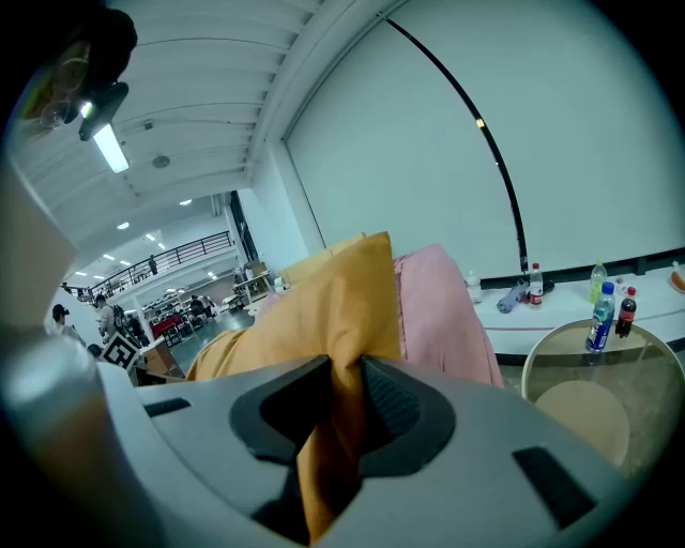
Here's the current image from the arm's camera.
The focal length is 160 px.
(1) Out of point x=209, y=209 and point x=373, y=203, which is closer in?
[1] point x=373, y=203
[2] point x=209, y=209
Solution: [1] point x=373, y=203
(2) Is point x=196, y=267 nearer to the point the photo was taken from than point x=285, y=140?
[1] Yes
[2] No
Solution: [2] No
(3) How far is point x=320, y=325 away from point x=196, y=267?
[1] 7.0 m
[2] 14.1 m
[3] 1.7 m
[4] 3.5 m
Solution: [1] 7.0 m
